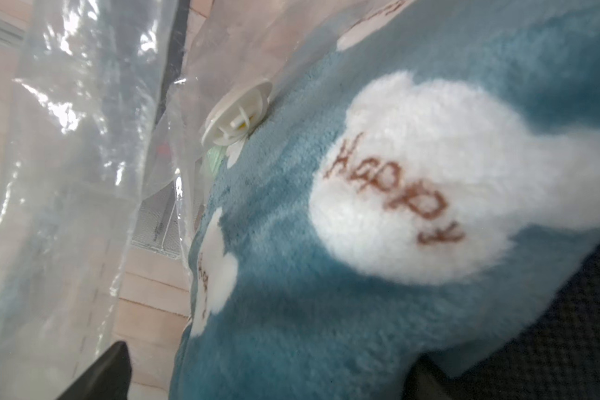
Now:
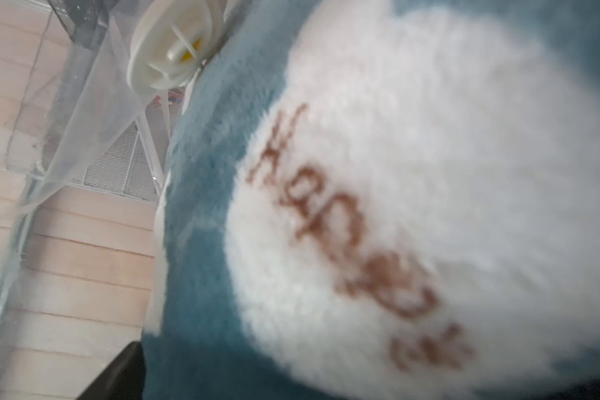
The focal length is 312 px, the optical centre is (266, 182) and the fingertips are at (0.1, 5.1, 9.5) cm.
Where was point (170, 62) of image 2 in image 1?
[232, 128]
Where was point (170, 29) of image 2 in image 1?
[238, 108]
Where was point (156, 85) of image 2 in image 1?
[217, 142]
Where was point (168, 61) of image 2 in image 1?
[231, 127]
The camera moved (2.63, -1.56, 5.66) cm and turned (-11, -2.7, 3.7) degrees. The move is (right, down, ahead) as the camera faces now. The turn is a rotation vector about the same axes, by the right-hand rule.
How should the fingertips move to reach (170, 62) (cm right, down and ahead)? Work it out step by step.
Same point in image 1: (232, 128)
Lens distortion: small
With the camera's turn undone = (232, 128) rotated by (11, 2.7, -3.7) degrees = (240, 66)
Disparity in x = 240 - 170 = 70 px
Pixels from centre = 240 - 266 = -26 px
Depth = (focal length × move right - pixels from centre × move ahead) / disparity = (312 × 2.63 - (-26) × 5.66) / 70 = (820.56 - (-147.16)) / 70 = 967.72 / 70 = 13.8 cm
Right of the camera ≈ -4.2 cm
Down from the camera ≈ -5.0 cm
From the fingertips = (right, down, depth) - fingertips = (-4.2, -5.0, 13.8) - (0.1, 5.1, 9.5) = (-4.3, -10.1, 4.3) cm
If I closed now, would that point be between the fingertips? no
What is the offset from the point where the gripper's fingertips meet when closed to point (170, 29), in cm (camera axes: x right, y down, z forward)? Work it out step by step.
Same point in image 1: (238, 108)
Lens distortion: small
With the camera's turn undone = (238, 108) rotated by (11, 2.7, -3.7) degrees = (244, 43)
Disparity in x = 244 - 170 = 74 px
Pixels from centre = 244 - 266 = -22 px
Depth = (focal length × move right - pixels from centre × move ahead) / disparity = (312 × 2.63 - (-22) × 5.66) / 74 = (820.56 - (-124.52)) / 74 = 945.08 / 74 = 12.8 cm
Right of the camera ≈ -3.9 cm
Down from the camera ≈ -5.9 cm
From the fingertips = (right, down, depth) - fingertips = (-3.9, -5.9, 12.8) - (0.1, 5.1, 9.5) = (-4.0, -11.0, 3.3) cm
If I closed now, would that point be between the fingertips? no
